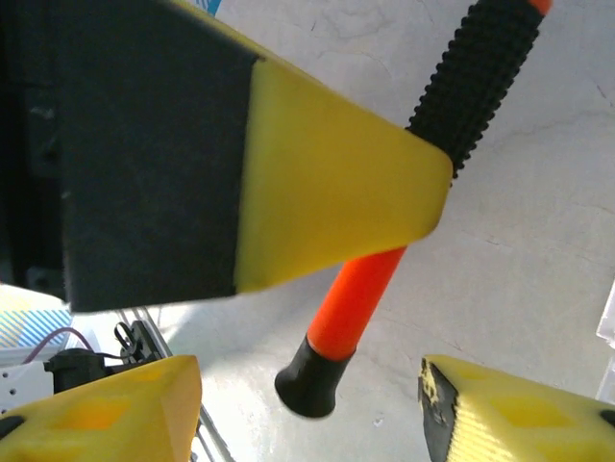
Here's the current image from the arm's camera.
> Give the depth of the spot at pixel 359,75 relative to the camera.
36.7 centimetres.
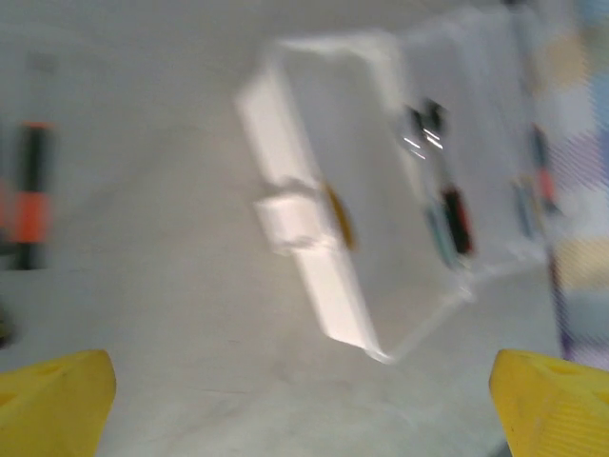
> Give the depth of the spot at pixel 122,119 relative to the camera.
27.6 centimetres.
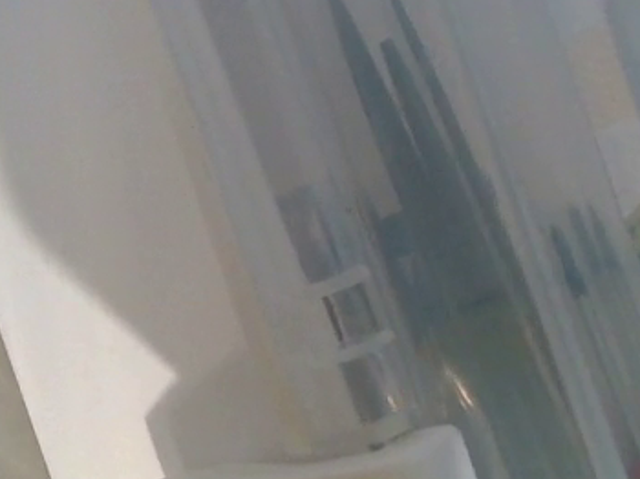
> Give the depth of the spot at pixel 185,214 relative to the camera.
10.5 centimetres.
